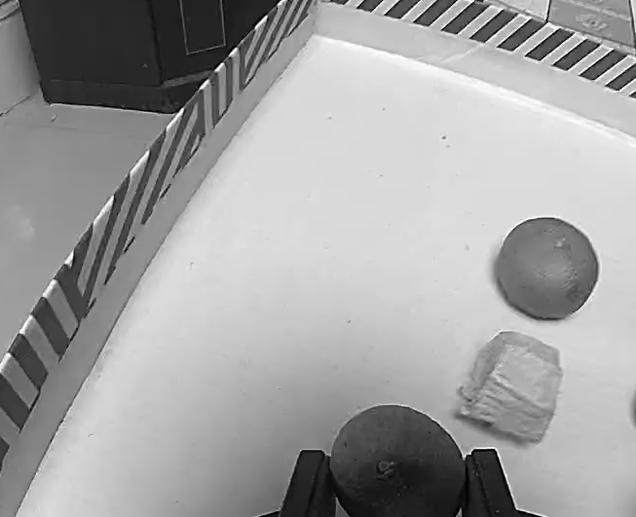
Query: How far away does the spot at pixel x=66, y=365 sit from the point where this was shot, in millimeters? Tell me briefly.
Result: 138 mm, roughly.
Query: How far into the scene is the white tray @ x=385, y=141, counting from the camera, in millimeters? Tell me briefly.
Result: Looks like 219 mm.
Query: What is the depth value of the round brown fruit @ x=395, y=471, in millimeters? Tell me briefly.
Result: Estimated at 102 mm.
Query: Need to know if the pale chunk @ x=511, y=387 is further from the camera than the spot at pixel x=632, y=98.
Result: No.
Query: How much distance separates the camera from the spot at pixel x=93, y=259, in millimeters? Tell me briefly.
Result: Depth: 139 mm.
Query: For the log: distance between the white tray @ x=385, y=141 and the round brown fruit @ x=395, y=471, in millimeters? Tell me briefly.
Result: Approximately 143 mm.
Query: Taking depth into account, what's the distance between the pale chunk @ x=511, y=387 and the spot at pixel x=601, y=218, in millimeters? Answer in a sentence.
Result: It's about 102 mm.
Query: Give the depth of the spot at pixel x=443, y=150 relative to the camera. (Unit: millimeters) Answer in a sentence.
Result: It's roughly 219 mm from the lens.
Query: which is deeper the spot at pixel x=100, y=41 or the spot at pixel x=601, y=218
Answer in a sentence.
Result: The spot at pixel x=100, y=41, it's more distant.
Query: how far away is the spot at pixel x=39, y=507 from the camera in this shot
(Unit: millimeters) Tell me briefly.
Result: Roughly 127 mm from the viewpoint.
